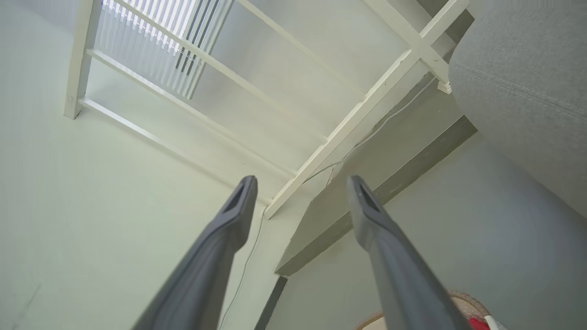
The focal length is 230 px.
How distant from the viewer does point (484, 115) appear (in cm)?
30.1

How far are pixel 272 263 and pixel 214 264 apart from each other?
103.7cm

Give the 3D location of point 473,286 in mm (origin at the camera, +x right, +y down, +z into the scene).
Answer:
(350, 238, 427)

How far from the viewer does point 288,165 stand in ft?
3.510

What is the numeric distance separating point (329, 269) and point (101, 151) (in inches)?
37.26

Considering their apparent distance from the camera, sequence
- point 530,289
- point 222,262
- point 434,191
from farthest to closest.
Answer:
1. point 434,191
2. point 530,289
3. point 222,262

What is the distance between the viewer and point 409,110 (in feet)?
2.582

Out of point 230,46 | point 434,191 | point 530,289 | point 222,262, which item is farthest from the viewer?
point 230,46

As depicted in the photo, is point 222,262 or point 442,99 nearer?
point 222,262

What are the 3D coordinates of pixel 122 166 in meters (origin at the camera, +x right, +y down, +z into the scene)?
(-0.642, 0.005, 0.829)

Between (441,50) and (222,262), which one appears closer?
(222,262)

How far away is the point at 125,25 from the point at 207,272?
100.7 centimetres

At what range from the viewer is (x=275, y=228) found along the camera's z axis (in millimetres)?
1028

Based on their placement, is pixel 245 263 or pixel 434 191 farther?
pixel 245 263

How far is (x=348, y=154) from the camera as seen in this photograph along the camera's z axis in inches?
39.64

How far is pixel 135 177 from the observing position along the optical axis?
0.840m

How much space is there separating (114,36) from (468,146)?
46.61 inches

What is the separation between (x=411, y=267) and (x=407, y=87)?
945 mm

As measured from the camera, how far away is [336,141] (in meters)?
0.780

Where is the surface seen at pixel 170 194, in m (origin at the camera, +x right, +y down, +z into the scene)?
(-0.485, 0.116, 0.881)

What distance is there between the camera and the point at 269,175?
3.385 feet

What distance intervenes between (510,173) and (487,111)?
0.298 metres

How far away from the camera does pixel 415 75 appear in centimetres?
82.8
